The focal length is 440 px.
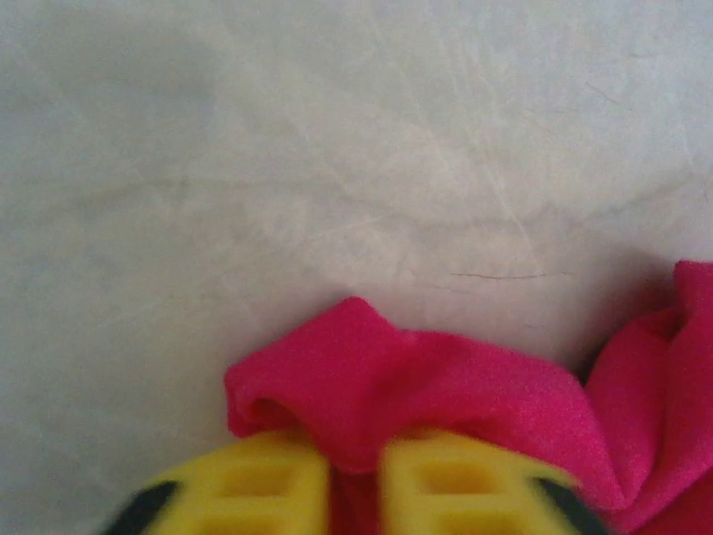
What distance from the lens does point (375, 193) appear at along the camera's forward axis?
0.083 meters

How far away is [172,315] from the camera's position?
73 millimetres

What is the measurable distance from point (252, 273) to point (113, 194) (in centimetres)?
2.5

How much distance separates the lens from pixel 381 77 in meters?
0.076

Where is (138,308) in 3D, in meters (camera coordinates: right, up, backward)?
(-0.034, -0.006, -0.070)

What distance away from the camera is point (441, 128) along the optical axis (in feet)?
0.279

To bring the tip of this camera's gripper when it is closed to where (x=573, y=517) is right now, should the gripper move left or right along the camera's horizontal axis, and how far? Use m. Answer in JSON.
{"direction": "right", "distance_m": 0.027}

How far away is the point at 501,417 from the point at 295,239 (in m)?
0.050

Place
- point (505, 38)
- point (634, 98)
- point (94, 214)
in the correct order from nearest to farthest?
point (94, 214), point (505, 38), point (634, 98)

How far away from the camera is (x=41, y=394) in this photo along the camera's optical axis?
0.067 m

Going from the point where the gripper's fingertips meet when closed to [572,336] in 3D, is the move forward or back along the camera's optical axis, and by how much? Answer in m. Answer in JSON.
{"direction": "forward", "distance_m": 0.036}

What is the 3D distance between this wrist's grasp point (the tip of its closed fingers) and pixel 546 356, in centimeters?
6.6

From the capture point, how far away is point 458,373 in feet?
0.278

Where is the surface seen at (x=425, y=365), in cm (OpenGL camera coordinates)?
(1.5, -1.9, -8.6)

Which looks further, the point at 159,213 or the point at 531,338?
the point at 531,338

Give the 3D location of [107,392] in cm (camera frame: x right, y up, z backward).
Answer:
(-4.0, -2.1, -7.2)

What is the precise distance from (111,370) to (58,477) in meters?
0.021

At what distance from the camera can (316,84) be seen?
0.071 m

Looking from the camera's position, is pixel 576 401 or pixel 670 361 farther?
pixel 670 361

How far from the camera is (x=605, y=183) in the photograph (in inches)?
4.46

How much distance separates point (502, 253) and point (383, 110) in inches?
1.84

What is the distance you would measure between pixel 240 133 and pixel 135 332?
36 millimetres

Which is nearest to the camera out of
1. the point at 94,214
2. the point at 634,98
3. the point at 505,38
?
the point at 94,214

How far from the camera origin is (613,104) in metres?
0.105

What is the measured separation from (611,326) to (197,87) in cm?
13.6

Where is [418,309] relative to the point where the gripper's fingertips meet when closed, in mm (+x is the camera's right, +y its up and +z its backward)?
(14, 26, -4)
